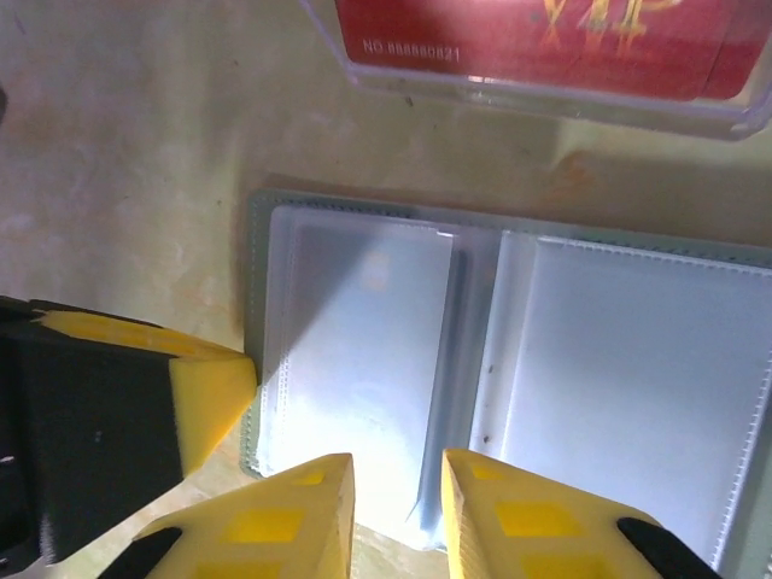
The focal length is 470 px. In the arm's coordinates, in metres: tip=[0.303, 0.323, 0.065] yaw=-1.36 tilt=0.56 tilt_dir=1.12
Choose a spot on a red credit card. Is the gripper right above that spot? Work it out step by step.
Red credit card: at (543, 36)
Going straight down, the gripper lands at: (464, 407)
Error right in the image ~ 0.023 m
Error up in the image ~ 0.089 m
Image right, in the arm's axes = (cos(yaw), sin(yaw)) = (cos(-1.36), sin(-1.36)) = (0.209, -0.978)
Image up, in the arm's axes = (-sin(yaw), cos(yaw)) = (0.978, 0.209)
Move = error right * image right + error up * image up = 0.023 * (0.209, -0.978) + 0.089 * (0.978, 0.209) = (0.092, -0.004) m
Goal = tip + move = (0.303, 0.323) + (0.092, -0.004) = (0.395, 0.319) m
Distance to move = sqrt(0.092**2 + (-0.004)**2) = 0.092 m
Lined up (within 0.02 m)? 0.092 >= 0.02, so no
